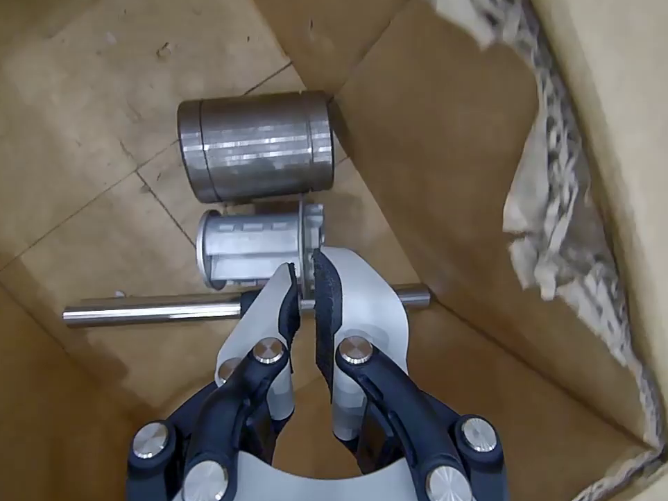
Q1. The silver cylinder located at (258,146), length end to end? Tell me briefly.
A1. About 67 millimeters.

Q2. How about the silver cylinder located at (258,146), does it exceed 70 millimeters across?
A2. Nope

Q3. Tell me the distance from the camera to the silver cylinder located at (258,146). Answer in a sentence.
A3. It's 152 millimeters away.

